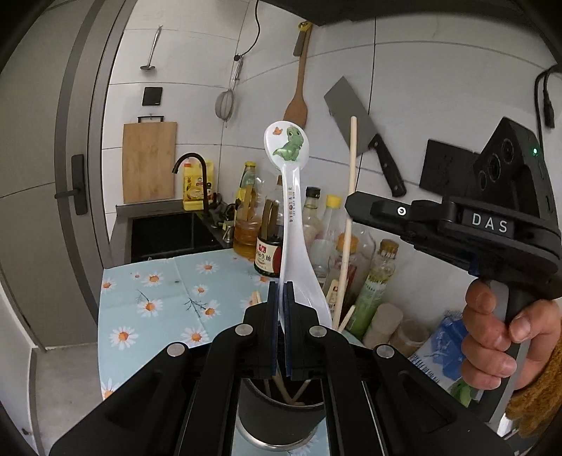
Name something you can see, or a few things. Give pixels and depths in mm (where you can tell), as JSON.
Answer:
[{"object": "dark round utensil cup", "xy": [281, 407], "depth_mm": 124}, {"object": "big cleaver", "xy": [365, 137], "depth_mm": 377}, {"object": "wooden spatula", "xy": [299, 95], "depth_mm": 508}, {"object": "black curved tap", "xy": [205, 182], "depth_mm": 880}, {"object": "black sink", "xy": [169, 235], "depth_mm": 920}, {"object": "wire strainer", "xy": [225, 102]}]

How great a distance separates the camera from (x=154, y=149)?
795 mm

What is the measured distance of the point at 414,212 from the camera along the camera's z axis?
11.1 centimetres

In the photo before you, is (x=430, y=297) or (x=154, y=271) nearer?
(x=430, y=297)

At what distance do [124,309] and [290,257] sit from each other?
1.409 feet

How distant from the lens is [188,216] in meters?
0.955

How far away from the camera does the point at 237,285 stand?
1.688 feet

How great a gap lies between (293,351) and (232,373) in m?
0.026

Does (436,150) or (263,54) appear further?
(263,54)

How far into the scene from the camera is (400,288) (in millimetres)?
373

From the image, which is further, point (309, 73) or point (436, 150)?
point (309, 73)

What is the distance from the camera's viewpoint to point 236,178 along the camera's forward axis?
2.905 ft

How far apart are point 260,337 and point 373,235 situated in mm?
384

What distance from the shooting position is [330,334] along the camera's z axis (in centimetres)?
7.6

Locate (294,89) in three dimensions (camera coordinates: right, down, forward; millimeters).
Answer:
(34, -421, 529)

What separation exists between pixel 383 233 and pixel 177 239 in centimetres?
89.6

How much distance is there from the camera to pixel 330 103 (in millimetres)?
429

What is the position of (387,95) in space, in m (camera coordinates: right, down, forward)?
(0.207, -0.274, 0.325)
